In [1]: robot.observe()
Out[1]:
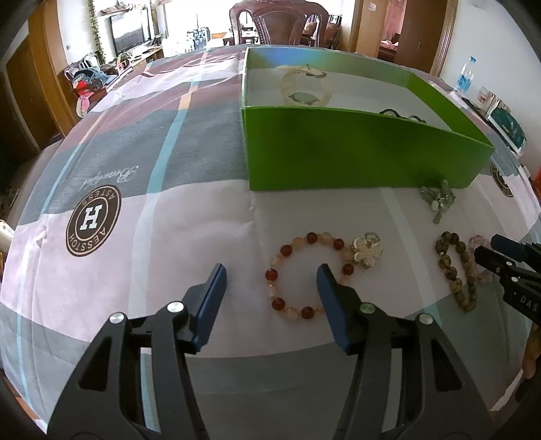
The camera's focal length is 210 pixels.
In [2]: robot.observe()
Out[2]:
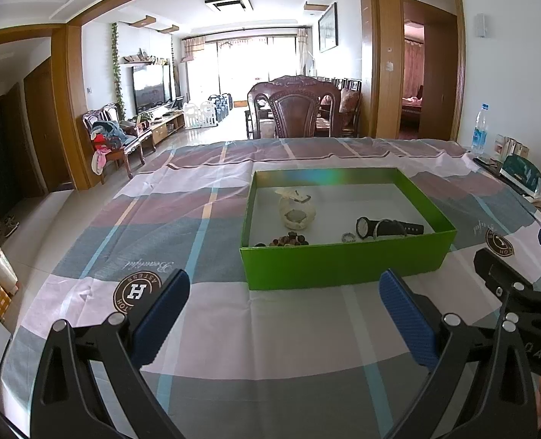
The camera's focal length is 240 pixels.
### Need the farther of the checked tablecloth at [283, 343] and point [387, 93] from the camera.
Point [387, 93]

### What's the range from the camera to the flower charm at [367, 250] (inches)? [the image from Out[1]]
Approximately 5 in

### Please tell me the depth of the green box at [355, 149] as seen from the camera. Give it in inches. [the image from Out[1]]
Approximately 5 in

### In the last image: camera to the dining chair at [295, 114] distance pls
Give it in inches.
Approximately 40 in

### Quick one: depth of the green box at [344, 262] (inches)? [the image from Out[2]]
Approximately 10 in

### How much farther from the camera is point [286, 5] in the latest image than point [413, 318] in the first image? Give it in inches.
113 in

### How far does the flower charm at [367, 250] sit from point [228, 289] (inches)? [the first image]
Approximately 4 in

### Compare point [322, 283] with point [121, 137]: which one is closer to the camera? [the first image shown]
Point [322, 283]

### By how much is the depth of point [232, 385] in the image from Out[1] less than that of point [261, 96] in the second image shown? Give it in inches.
36 in

